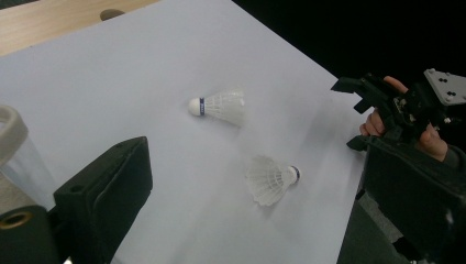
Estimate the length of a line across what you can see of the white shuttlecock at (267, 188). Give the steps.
Physical size ≈ 6.3 cm
Edge pixels: (262, 205), (277, 163)
Size in pixels = √((277 - 262)² + (205 - 163)²) = 45 px
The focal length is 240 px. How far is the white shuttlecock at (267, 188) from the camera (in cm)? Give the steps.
Depth = focal length · physical size / size in pixels = 240 · 6.3 / 45 = 33.6 cm
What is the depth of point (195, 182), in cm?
30.3
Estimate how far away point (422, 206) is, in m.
0.066
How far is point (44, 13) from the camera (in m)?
0.375
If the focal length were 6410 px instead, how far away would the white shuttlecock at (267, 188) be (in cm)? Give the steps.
Depth = focal length · physical size / size in pixels = 6410 · 6.3 / 45 = 897.4 cm
